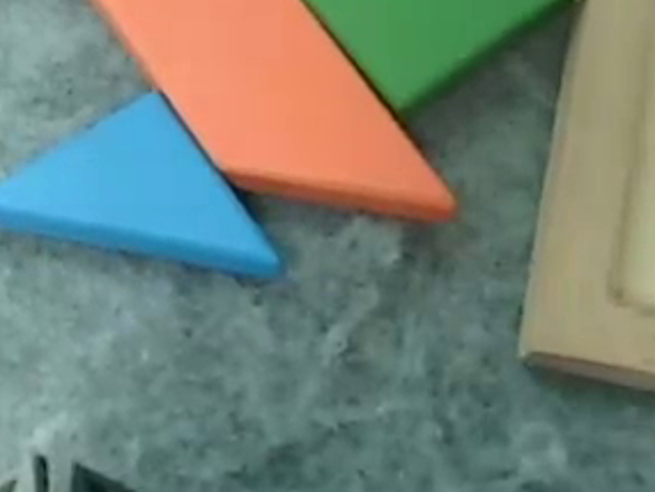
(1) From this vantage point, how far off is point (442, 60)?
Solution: 5.8 inches from the camera.
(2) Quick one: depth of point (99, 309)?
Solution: It's about 5.5 inches away.
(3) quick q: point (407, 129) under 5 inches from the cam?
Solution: No
